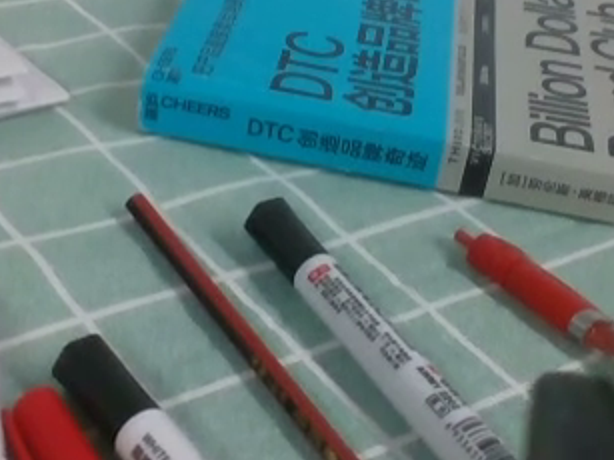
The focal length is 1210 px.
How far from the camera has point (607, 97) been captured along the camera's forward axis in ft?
1.465

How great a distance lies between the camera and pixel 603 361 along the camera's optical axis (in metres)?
0.345

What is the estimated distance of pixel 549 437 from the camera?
0.343ft

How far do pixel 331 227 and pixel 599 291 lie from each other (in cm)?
8.6

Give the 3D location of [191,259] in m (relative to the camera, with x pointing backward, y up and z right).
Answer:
(-0.352, -0.008, -0.034)

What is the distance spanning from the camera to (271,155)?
1.381 feet

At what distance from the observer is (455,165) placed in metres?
0.408

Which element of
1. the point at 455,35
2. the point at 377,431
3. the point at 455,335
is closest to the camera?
the point at 377,431

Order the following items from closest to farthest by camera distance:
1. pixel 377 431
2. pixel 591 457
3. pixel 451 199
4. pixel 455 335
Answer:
1. pixel 591 457
2. pixel 377 431
3. pixel 455 335
4. pixel 451 199

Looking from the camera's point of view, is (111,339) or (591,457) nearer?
(591,457)

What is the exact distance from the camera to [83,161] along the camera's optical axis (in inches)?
16.00

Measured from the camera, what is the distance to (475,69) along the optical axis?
0.451 meters

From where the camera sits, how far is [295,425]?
0.306 meters

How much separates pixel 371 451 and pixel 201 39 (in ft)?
0.642

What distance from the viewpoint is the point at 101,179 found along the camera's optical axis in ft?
1.307

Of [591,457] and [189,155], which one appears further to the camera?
[189,155]

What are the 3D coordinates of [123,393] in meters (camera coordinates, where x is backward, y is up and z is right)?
(-0.289, -0.039, -0.044)

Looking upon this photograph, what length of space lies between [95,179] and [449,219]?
11.8 centimetres

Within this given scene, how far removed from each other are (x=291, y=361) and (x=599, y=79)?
19.7cm

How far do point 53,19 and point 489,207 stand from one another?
0.201m

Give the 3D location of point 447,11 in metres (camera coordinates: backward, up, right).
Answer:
(-0.495, 0.090, 0.057)

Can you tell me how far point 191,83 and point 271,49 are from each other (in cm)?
4.3
